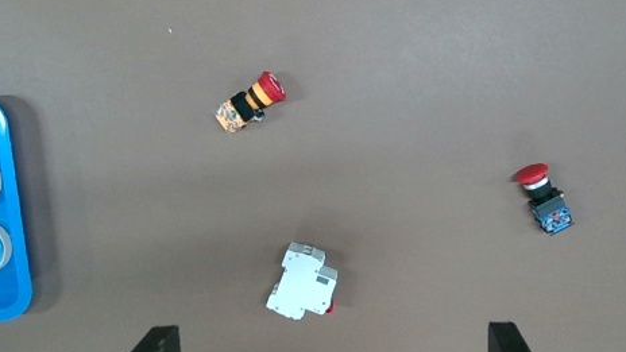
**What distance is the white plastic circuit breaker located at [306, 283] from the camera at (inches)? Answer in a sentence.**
The white plastic circuit breaker located at [306, 283] appears at a camera distance of 23.5 inches.

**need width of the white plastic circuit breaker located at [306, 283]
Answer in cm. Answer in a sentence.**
To fit around the white plastic circuit breaker located at [306, 283], the fingers should spread 6.0 centimetres.

